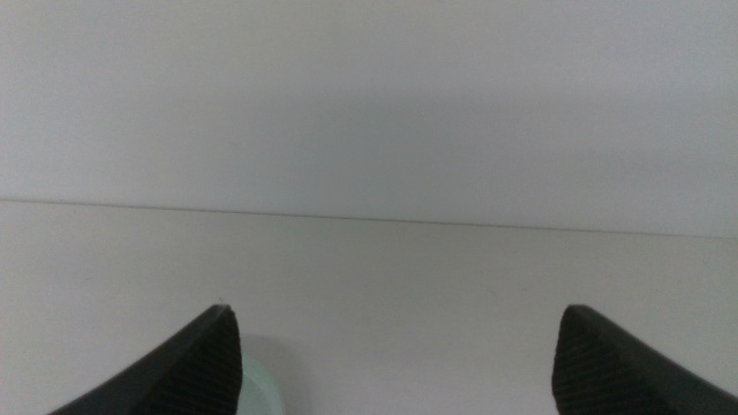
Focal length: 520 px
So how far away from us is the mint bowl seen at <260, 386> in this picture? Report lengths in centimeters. 49.5 centimeters.
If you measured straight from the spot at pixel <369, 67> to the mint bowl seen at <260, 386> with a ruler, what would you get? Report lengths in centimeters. 32.2 centimeters.
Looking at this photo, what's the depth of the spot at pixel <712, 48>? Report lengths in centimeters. 43.7 centimeters.
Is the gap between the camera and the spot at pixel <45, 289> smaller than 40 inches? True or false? True.
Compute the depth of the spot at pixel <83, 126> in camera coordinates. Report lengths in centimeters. 61.6 centimeters.
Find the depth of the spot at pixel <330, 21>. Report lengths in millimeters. 477 millimeters.
